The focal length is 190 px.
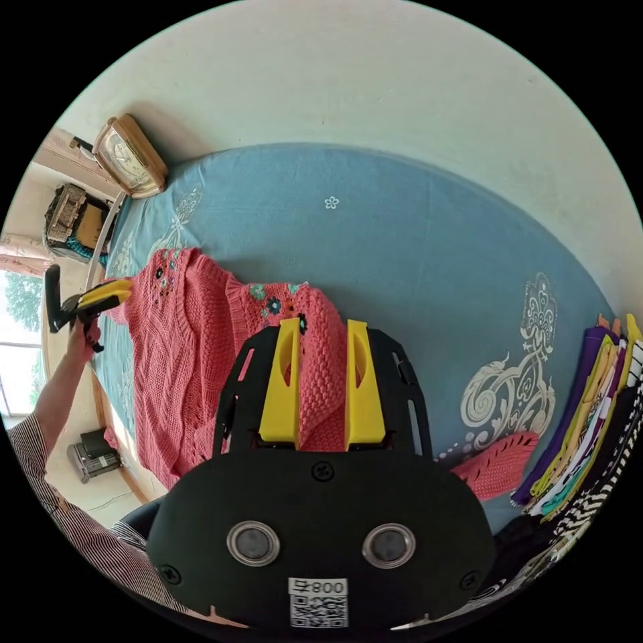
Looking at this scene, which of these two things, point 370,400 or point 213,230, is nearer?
point 370,400

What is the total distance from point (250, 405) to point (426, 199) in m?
0.299

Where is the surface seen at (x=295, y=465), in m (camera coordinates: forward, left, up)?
(0.046, 0.009, -0.041)

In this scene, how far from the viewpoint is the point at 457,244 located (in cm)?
19.4

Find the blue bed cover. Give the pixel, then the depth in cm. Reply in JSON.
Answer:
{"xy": [416, 242], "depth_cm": 20.5}

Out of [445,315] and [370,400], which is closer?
[370,400]

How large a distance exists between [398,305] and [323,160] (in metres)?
0.255

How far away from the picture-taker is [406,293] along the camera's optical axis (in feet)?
0.682

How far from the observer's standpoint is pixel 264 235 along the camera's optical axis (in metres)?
0.245

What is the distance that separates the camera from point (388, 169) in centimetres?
21.0

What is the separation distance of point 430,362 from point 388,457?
187 millimetres

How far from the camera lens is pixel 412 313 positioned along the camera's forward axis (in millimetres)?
206

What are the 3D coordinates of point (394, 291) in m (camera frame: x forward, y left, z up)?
(0.211, -0.082, 0.042)

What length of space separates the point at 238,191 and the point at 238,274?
0.164 metres

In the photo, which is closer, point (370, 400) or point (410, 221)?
point (370, 400)

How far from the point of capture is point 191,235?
0.279 metres

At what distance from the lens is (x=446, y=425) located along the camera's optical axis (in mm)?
195

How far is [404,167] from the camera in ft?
0.672
